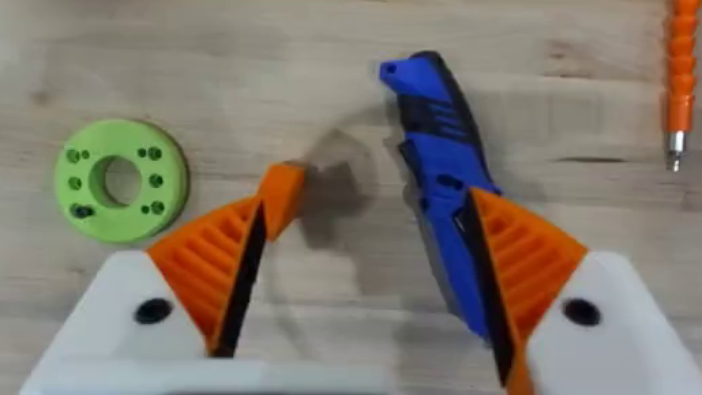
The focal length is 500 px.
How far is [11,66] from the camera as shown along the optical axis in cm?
36.6

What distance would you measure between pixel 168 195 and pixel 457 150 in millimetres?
202

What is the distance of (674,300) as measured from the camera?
372 mm

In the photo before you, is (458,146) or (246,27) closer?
(458,146)

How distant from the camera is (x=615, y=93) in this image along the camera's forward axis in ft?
1.18

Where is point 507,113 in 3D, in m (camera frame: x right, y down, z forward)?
(0.114, -0.061, 0.362)

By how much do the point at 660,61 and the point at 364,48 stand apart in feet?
0.70

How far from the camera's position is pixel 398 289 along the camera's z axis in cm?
37.5

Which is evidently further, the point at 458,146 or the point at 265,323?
the point at 265,323

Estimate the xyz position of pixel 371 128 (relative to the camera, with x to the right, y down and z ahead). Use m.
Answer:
(0.015, -0.051, 0.365)

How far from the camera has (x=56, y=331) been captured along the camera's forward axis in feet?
1.26

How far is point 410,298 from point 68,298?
0.849ft

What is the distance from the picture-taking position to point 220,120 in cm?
36.6

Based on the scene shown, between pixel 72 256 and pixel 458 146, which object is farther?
pixel 72 256

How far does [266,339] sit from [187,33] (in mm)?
235

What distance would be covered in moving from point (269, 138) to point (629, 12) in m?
0.28

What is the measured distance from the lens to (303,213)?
1.217ft

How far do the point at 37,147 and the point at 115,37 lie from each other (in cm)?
10.1

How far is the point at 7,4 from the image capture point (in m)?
0.36

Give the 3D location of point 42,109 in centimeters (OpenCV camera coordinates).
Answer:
(-22.8, -6.5, 36.8)

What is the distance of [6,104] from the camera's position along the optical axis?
0.37 meters
